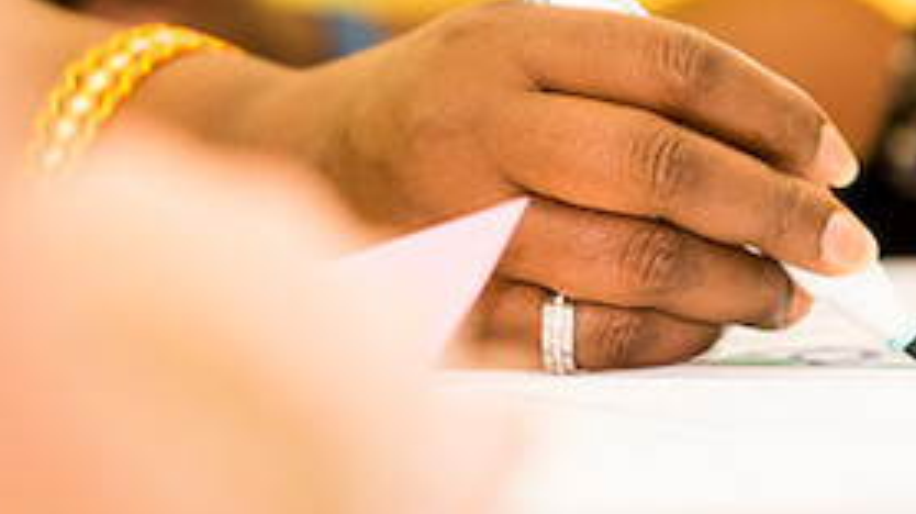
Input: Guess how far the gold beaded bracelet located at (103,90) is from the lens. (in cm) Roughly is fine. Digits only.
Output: 72
